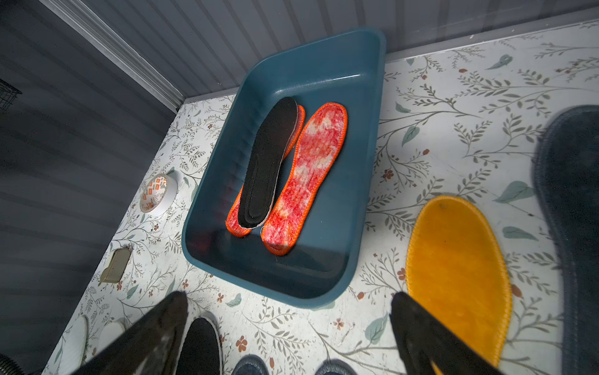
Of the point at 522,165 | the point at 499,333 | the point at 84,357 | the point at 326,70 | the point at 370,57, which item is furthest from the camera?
the point at 84,357

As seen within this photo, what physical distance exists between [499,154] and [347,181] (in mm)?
164

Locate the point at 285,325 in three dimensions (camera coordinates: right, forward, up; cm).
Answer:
(-0.5, 25.7, -16.2)

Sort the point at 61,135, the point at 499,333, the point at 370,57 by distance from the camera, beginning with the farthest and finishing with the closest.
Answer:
1. the point at 61,135
2. the point at 370,57
3. the point at 499,333

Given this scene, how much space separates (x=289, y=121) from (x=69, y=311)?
0.695 meters

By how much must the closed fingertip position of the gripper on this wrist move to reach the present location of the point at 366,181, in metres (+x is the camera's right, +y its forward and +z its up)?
(0.076, 0.114, 0.053)

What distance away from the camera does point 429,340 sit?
0.230 ft

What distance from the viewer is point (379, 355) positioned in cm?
20.7

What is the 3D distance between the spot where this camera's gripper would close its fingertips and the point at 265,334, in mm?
212

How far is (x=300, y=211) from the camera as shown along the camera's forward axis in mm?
297

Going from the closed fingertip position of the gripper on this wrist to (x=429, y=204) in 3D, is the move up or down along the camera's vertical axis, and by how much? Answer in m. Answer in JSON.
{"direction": "up", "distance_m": 0.029}

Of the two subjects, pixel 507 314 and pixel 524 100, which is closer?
pixel 507 314

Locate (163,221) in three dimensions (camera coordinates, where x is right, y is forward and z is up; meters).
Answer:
(-0.274, 0.454, -0.075)

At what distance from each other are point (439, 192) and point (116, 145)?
74.1cm

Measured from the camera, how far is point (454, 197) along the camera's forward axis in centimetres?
22.6

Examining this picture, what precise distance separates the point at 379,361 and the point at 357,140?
0.806 feet

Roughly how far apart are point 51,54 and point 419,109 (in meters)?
0.758

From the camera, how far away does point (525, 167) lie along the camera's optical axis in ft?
0.703

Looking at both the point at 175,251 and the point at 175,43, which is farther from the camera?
the point at 175,43

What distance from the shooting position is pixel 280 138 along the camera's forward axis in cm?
35.8

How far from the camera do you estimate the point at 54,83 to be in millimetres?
476

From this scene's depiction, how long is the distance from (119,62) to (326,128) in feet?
2.010

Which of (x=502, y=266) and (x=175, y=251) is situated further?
(x=175, y=251)

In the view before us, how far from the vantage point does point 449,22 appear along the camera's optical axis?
303 millimetres

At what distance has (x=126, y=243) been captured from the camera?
0.479 metres

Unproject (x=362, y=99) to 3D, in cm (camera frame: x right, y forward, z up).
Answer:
(11.5, 33.6, 12.5)

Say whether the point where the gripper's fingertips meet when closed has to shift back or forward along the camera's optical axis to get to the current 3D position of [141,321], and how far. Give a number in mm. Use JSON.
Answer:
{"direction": "back", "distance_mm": 20}
